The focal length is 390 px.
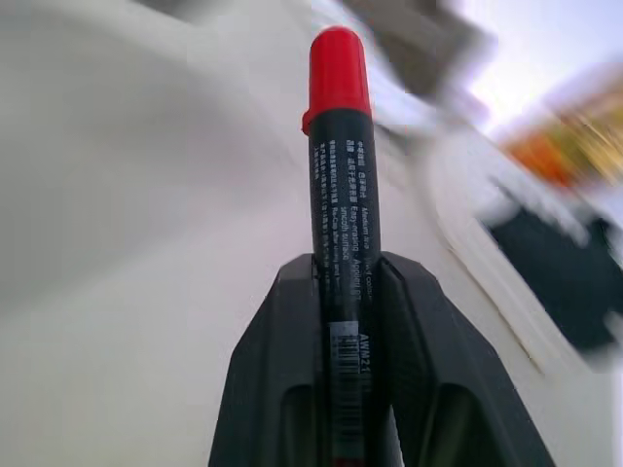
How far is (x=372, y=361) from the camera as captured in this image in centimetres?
7.6

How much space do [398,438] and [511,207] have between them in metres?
0.321

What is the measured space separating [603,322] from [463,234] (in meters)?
0.135

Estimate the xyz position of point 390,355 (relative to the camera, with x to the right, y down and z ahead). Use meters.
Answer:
(0.016, 0.024, 0.074)

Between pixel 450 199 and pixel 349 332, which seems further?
pixel 450 199

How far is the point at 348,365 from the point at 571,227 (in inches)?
13.64

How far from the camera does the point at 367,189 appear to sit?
0.090m

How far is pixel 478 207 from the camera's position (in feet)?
1.122

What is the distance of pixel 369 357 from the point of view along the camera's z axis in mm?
76

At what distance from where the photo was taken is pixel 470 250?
1.159 feet

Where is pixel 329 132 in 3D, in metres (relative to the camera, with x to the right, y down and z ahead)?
(0.006, -0.024, 0.093)

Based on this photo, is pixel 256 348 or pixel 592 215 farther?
pixel 592 215

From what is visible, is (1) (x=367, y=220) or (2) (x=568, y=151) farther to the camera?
(2) (x=568, y=151)

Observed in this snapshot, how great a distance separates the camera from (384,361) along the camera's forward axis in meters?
0.077

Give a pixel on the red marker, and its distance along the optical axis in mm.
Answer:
[341,195], 88 mm

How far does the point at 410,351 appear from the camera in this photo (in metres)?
0.064

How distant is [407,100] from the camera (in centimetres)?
33.5
